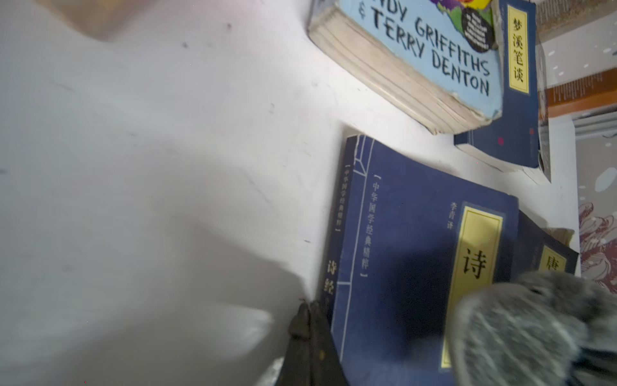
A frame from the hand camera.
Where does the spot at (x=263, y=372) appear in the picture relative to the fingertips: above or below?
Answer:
below
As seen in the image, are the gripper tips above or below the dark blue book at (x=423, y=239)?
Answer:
below
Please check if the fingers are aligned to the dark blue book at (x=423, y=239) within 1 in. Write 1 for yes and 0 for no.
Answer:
0
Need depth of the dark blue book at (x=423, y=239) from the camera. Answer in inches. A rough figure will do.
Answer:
5 in
